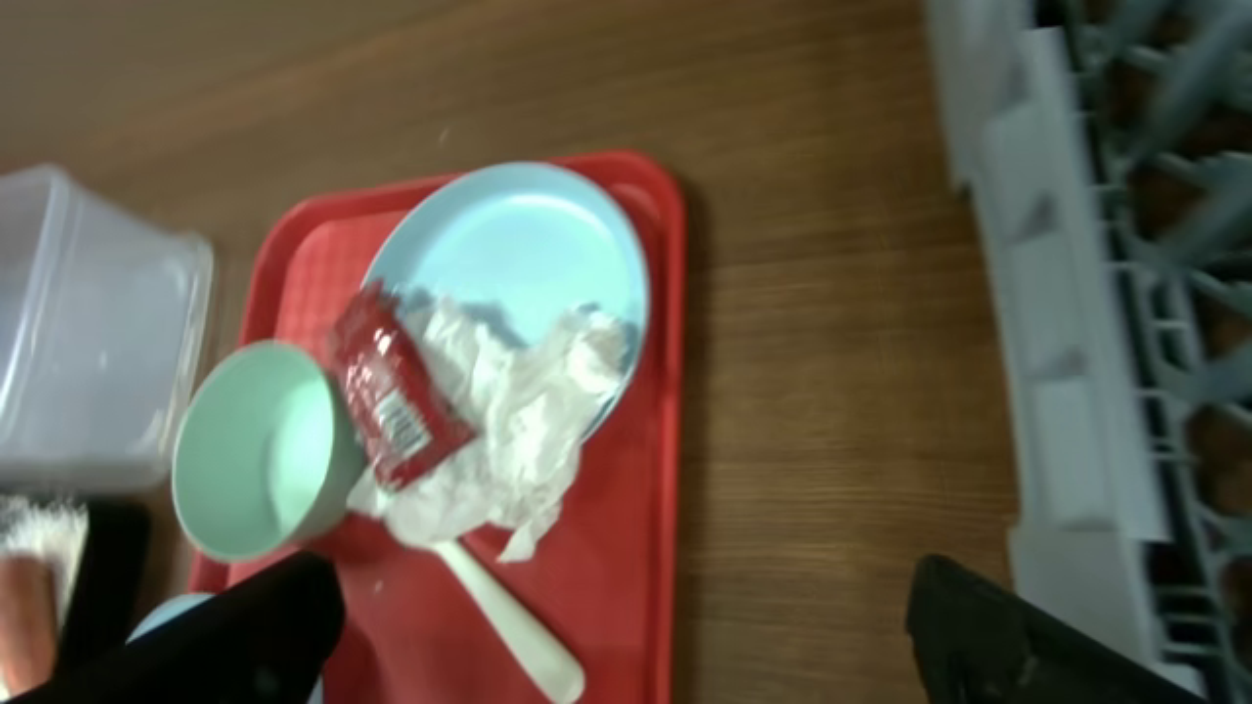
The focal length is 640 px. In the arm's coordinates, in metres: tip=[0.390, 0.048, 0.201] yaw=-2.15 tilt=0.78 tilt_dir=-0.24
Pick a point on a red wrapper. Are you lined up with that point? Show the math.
Red wrapper: pixel (411, 429)
Where the gripper would land if lowered straight down: (767, 556)
Error right in the picture: about -0.169 m
Error up in the picture: about 0.061 m
Picture right, in the arm's axes = (cos(yaw), sin(yaw)) = (cos(-2.15), sin(-2.15)) = (-0.547, -0.837)
Picture up, in the arm's axes = (-sin(yaw), cos(yaw)) = (0.837, -0.547)
Move = error right * picture right + error up * picture up = -0.169 * (-0.547, -0.837) + 0.061 * (0.837, -0.547) = (0.144, 0.108) m
Target = tip + move = (0.390, 0.048) + (0.144, 0.108) = (0.534, 0.156) m
Distance to move = sqrt(0.144^2 + 0.108^2) = 0.180 m
Lined up (within 0.02 m)? 0.180 >= 0.02, so no
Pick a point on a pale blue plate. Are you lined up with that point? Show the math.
Pale blue plate: pixel (515, 243)
Where the gripper would land if lowered straight down: (767, 556)
Error right in the picture: about -0.134 m
Error up in the picture: about 0.173 m
Picture right, in the arm's axes = (cos(yaw), sin(yaw)) = (cos(-2.15), sin(-2.15)) = (-0.547, -0.837)
Picture up, in the arm's axes = (-sin(yaw), cos(yaw)) = (0.837, -0.547)
Move = error right * picture right + error up * picture up = -0.134 * (-0.547, -0.837) + 0.173 * (0.837, -0.547) = (0.218, 0.018) m
Target = tip + move = (0.390, 0.048) + (0.218, 0.018) = (0.608, 0.066) m
Distance to move = sqrt(0.218^2 + 0.018^2) = 0.219 m
Lined up (within 0.02 m)? 0.219 >= 0.02, so no
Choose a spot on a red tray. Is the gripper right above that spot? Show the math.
Red tray: pixel (419, 654)
Where the gripper would land if lowered straight down: (767, 556)
Error right in the picture: about -0.182 m
Error up in the picture: about -0.051 m
Picture right, in the arm's axes = (cos(yaw), sin(yaw)) = (cos(-2.15), sin(-2.15)) = (-0.547, -0.837)
Picture up, in the arm's axes = (-sin(yaw), cos(yaw)) = (0.837, -0.547)
Move = error right * picture right + error up * picture up = -0.182 * (-0.547, -0.837) + (-0.051) * (0.837, -0.547) = (0.057, 0.180) m
Target = tip + move = (0.390, 0.048) + (0.057, 0.180) = (0.447, 0.228) m
Distance to move = sqrt(0.057^2 + 0.180^2) = 0.189 m
Lined up (within 0.02 m)? 0.189 >= 0.02, so no
